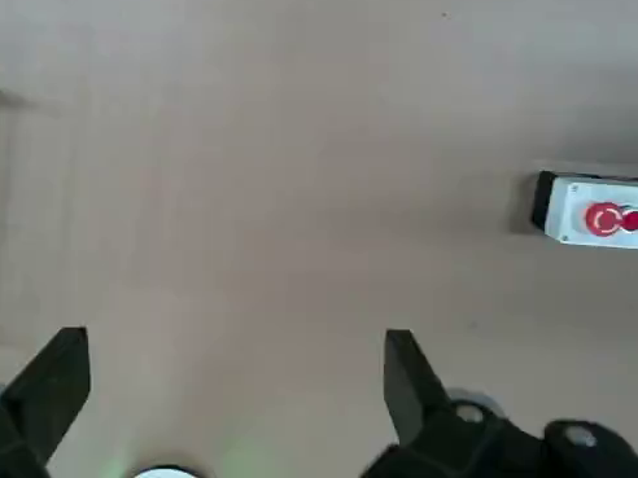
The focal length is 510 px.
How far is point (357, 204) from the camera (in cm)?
62.6
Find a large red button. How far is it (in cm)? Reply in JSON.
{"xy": [603, 218], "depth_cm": 53.8}
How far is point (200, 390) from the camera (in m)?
0.68
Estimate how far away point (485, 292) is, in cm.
64.7
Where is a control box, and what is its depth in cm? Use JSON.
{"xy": [580, 209], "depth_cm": 55.2}
